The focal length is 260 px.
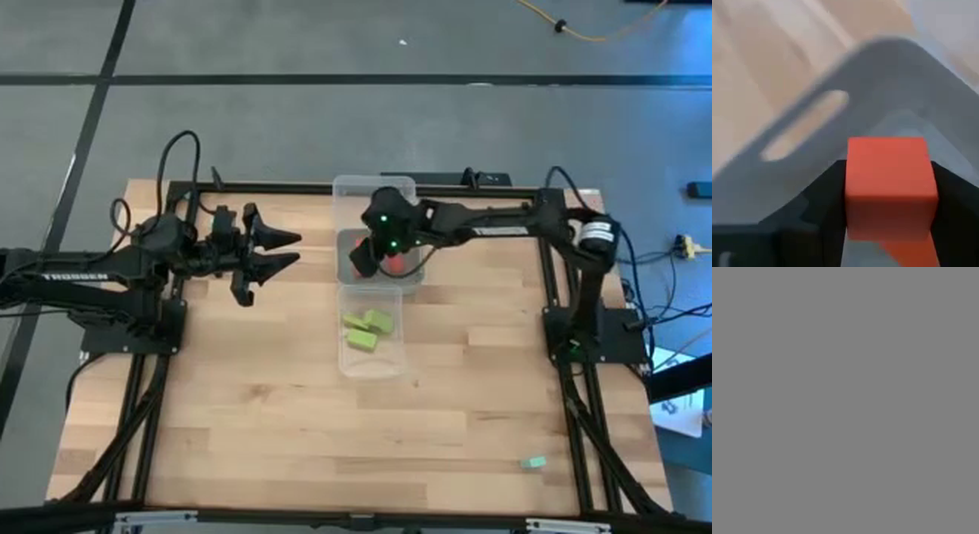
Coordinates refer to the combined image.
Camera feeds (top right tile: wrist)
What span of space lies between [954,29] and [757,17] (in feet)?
0.64

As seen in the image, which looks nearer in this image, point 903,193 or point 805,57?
point 903,193

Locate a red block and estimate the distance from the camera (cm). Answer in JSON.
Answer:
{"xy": [889, 187], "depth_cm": 8.6}

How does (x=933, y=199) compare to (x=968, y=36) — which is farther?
(x=968, y=36)

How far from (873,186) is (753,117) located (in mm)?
177

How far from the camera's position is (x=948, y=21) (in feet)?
0.66

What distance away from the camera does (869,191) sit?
85 mm

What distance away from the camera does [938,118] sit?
0.18 m

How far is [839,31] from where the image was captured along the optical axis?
231mm

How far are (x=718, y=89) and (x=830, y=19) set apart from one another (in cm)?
12.9

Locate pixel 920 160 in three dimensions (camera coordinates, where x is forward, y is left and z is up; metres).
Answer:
(0.094, -0.028, -0.010)

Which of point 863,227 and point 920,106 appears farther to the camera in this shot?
point 920,106

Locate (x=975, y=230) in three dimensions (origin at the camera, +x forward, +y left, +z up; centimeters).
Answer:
(6.1, -3.1, -2.3)

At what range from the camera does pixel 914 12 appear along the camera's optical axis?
212 mm

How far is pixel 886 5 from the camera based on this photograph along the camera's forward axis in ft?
0.73

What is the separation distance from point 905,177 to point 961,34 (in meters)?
0.16

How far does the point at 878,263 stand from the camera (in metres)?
0.17

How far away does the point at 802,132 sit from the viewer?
0.696ft
